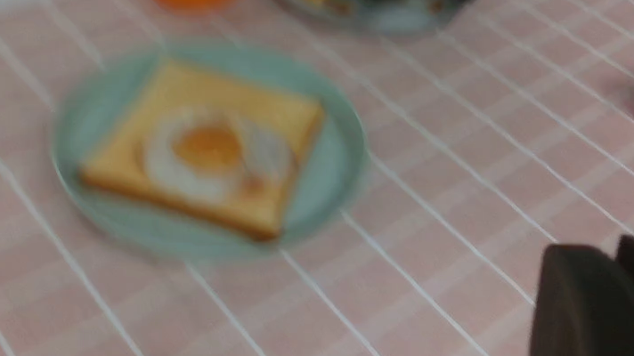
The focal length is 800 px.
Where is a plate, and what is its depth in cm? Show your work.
Pixel: (142, 225)
Edge pixels: (52, 150), (367, 150)
Apparent size = 367 − 52 = 315 px
Physical size ≈ 18.7 cm
Depth = focal length × physical size / apparent size = 800 × 18.7 / 315 = 47.5 cm
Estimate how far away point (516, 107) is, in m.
0.59
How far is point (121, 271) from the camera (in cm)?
41.6
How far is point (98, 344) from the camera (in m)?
0.38
